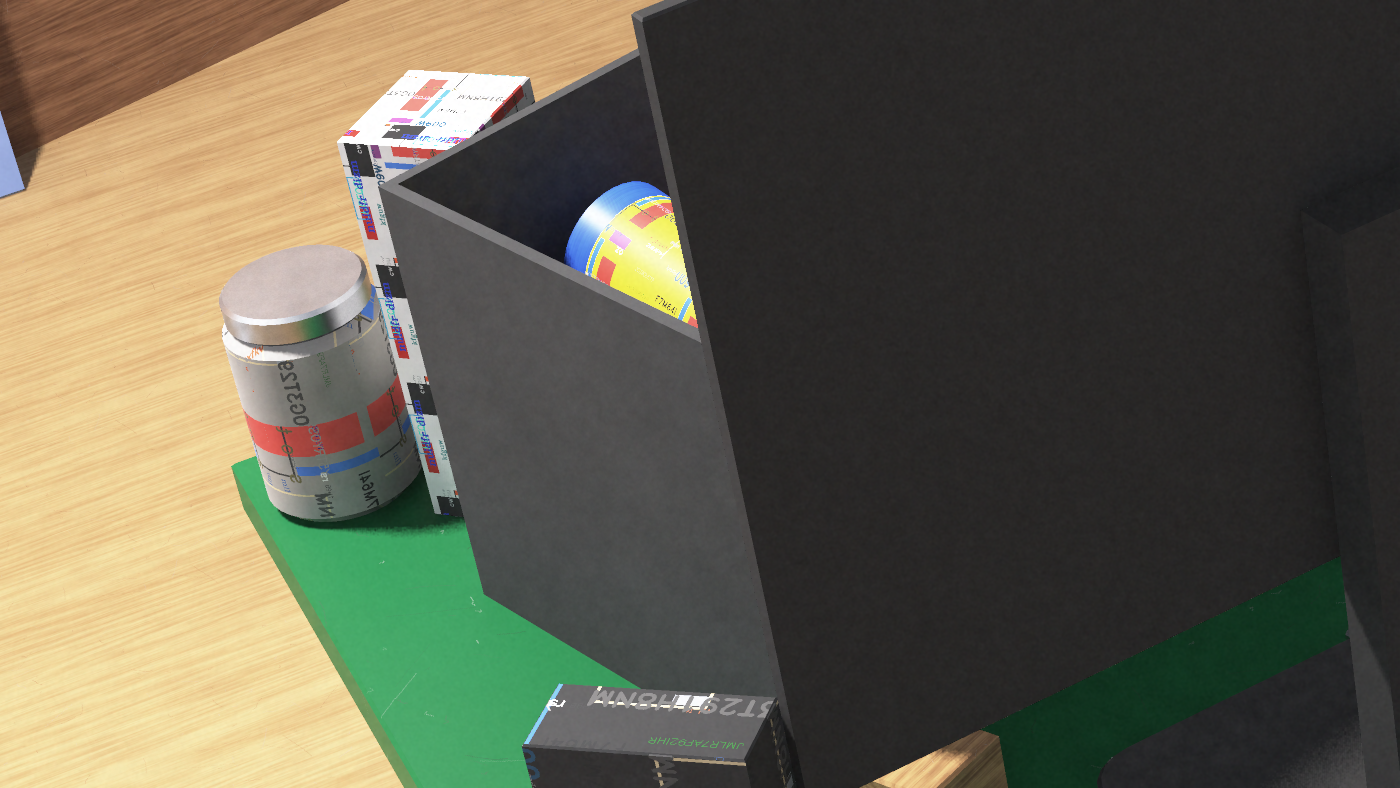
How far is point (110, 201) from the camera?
3960mm

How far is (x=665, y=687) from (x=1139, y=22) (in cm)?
46.8

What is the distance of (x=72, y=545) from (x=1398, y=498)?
2.142 meters

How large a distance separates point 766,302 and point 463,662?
486 mm

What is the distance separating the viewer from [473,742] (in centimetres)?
167.1

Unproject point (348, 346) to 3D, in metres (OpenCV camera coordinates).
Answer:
(-0.167, -0.023, 1.797)

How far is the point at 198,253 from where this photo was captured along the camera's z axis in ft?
12.552

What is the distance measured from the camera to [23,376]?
3676 mm

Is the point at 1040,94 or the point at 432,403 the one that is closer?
the point at 1040,94

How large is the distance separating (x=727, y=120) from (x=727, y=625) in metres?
0.390

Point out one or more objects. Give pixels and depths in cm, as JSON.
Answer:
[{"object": "jar", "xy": [318, 383], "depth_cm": 179.9}]

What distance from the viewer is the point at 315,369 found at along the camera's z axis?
179.5cm

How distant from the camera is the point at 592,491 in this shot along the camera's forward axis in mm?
1629

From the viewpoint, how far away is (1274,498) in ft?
4.687

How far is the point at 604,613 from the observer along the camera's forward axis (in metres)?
1.676

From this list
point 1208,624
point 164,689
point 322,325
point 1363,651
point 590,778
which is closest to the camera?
point 590,778

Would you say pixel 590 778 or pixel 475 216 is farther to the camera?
pixel 475 216

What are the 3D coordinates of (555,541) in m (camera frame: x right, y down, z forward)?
(-0.064, 0.065, 1.681)
